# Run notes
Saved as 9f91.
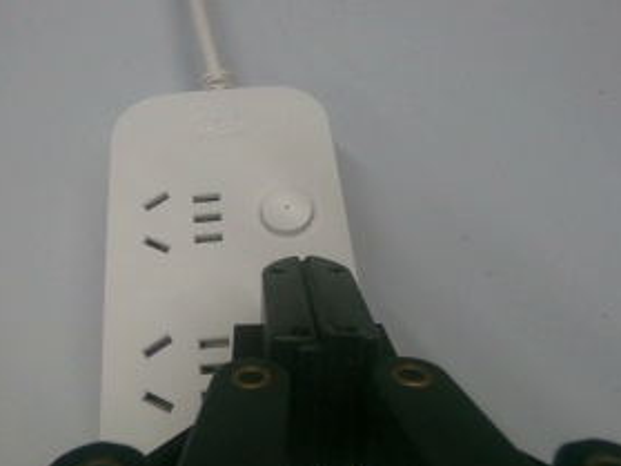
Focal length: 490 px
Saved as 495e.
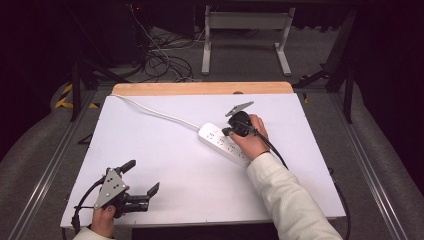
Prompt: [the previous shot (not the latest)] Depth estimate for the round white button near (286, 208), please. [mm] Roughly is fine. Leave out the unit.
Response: 133

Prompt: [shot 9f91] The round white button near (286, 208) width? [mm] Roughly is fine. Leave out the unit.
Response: 14

